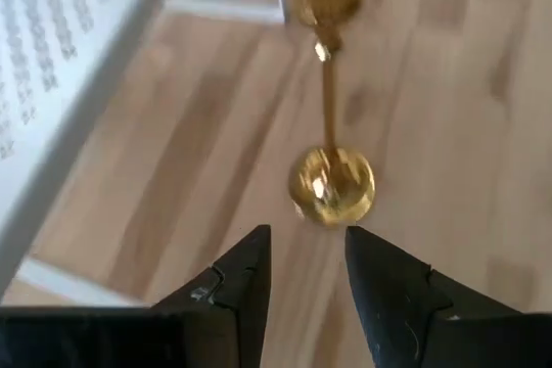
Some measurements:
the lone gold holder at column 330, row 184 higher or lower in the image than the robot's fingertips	higher
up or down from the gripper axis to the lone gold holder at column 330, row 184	down
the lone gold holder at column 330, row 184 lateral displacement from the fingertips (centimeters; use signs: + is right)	3.2
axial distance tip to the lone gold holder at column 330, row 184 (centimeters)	14.9
